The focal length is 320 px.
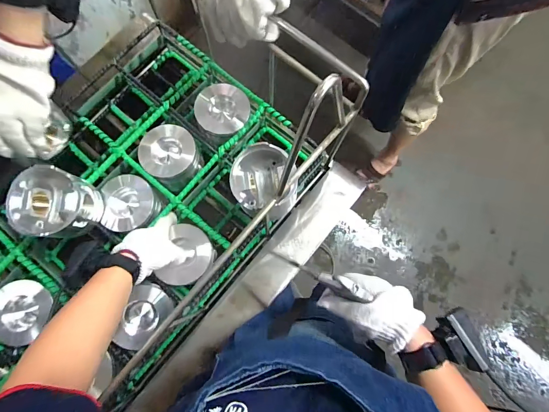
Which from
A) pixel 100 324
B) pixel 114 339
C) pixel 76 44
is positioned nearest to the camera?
pixel 100 324

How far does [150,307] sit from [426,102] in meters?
0.92

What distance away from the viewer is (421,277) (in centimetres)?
133.6

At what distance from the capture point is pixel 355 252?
1.32 meters

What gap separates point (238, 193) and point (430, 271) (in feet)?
3.67

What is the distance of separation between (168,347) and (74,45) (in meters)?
1.11

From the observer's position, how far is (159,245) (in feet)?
1.75

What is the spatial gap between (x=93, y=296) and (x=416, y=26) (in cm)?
92.0

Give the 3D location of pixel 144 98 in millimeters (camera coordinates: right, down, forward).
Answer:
(-309, -256, 751)

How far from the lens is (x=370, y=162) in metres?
1.34

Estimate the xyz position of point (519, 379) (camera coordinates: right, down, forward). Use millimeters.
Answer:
(963, 681, 1240)

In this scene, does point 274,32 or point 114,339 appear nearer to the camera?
point 274,32

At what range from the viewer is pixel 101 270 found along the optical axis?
0.44 m

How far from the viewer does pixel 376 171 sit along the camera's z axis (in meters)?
1.34

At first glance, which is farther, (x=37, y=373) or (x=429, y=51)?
(x=429, y=51)

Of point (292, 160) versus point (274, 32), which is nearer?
point (292, 160)

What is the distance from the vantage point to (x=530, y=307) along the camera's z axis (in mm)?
1261

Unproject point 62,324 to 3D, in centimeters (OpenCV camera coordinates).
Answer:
(-25.2, 14.0, 37.5)

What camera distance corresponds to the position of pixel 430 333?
390 millimetres

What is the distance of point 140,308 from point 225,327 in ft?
0.53

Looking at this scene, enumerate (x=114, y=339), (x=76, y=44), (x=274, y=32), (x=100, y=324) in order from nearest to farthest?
(x=100, y=324) → (x=274, y=32) → (x=114, y=339) → (x=76, y=44)

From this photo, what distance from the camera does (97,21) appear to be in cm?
117.6

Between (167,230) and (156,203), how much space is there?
7.9 cm
